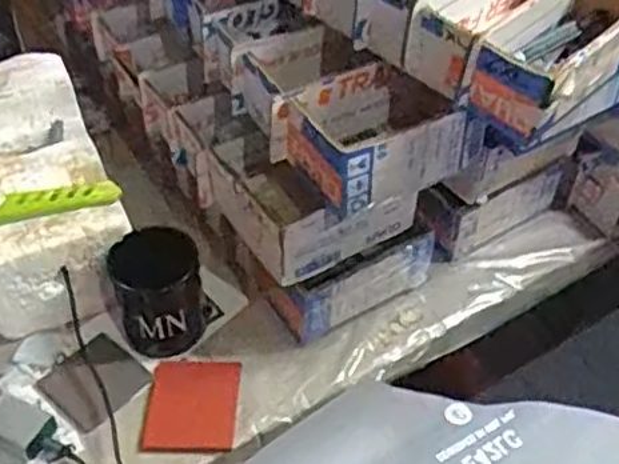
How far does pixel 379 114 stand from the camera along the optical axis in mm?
751

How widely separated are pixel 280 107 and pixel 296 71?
94mm

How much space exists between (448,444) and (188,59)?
1.673 feet

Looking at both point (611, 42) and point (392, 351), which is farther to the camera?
point (392, 351)

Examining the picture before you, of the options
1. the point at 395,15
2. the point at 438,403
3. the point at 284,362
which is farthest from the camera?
the point at 284,362

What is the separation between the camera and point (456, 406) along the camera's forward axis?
0.581 meters

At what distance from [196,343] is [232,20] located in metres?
0.313

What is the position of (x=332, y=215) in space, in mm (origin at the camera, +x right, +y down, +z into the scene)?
(20, -14, 694)

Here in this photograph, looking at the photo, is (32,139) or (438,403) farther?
(32,139)

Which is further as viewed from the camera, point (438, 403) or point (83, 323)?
point (83, 323)

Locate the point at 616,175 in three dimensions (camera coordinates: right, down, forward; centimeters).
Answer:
(32.9, -6.1, 84.6)

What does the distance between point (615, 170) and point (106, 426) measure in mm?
574

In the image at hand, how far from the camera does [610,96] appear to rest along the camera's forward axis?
75.3 cm

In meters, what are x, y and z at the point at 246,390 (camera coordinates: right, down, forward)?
(-0.058, 0.145, 0.743)

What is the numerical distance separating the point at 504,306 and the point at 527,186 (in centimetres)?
13.1

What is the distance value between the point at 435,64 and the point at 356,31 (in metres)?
0.075

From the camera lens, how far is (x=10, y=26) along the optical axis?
87.2 centimetres

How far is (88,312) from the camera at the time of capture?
796 millimetres

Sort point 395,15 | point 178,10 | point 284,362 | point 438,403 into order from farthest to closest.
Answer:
point 178,10 > point 284,362 > point 395,15 > point 438,403

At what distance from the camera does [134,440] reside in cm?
70.8

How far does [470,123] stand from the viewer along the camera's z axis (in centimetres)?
67.9

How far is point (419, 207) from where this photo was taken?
764 mm

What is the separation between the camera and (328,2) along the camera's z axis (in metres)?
0.727
